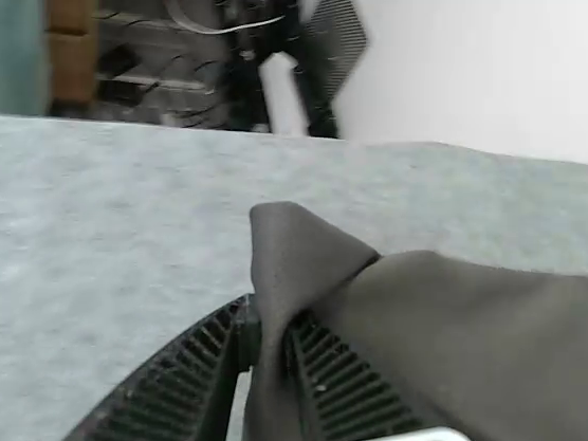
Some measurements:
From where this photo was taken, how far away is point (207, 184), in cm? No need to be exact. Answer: 36 centimeters.
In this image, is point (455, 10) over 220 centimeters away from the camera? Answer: No.
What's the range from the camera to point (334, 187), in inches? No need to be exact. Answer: 16 inches.
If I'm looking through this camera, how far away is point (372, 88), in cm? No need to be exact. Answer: 116 centimeters.
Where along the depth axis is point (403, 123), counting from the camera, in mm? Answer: 1067 millimeters.
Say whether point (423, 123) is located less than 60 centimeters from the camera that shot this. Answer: No.
